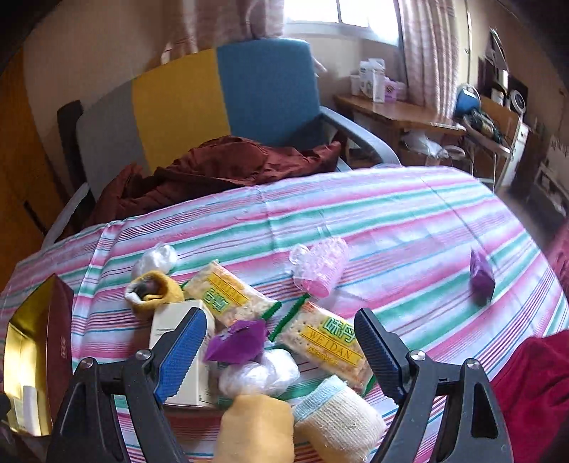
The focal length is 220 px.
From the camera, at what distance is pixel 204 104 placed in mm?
678

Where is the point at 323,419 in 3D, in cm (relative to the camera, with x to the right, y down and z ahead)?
(3.1, 12.3, 12.0)

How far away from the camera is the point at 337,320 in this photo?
19.6cm

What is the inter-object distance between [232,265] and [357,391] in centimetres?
20.9

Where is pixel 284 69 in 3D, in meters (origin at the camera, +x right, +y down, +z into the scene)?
(0.021, -0.710, 0.652)

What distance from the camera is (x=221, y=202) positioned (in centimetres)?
37.4

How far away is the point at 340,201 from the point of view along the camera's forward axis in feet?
1.131

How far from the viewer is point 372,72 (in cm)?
71.9

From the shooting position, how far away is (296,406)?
0.136 meters

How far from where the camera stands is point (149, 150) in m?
0.735

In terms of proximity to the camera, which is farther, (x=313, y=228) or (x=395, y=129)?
(x=395, y=129)

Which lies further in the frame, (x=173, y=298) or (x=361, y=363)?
(x=173, y=298)

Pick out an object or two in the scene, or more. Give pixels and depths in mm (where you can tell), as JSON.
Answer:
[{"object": "purple packet", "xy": [236, 341], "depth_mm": 157}, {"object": "white carton", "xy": [177, 317]}, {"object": "yellow sock roll", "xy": [258, 427], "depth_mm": 104}, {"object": "striped armchair", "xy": [213, 104], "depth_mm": 683}, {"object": "pink wrapped cup", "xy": [320, 268], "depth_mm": 225}, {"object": "cream sock roll", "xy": [338, 417], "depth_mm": 119}]

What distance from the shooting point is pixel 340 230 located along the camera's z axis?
0.303 metres

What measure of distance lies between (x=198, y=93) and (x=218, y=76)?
103 millimetres

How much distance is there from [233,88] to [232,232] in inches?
27.23

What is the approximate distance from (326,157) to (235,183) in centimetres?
24.3

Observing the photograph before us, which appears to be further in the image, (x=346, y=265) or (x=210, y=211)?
(x=210, y=211)
